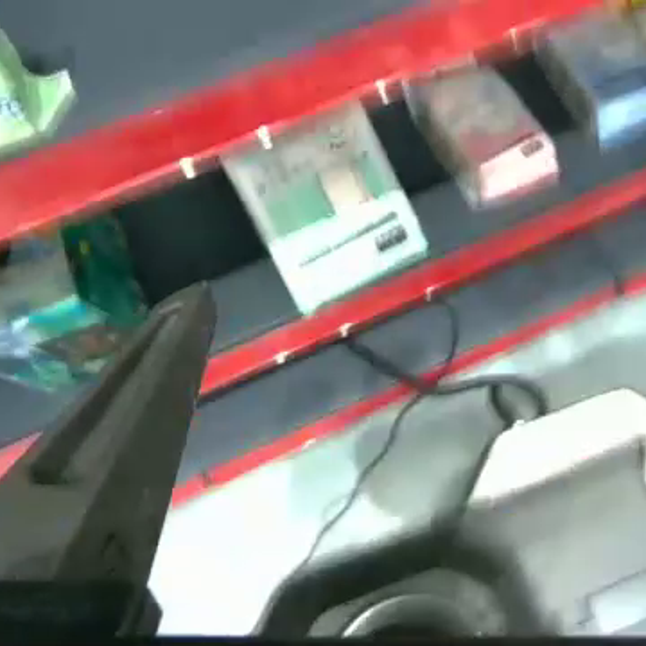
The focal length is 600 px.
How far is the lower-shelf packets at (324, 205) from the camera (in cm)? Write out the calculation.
Physical span ≈ 16.9 cm
Edges: (262, 237), (394, 170)
Apparent span = √((394 - 262)² + (237 - 170)²) = 148 px
Depth = focal length × physical span / apparent span = 600 × 16.9 / 148 = 68.5 cm
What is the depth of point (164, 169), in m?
0.359
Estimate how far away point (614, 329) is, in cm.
125.3
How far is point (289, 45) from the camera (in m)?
0.349
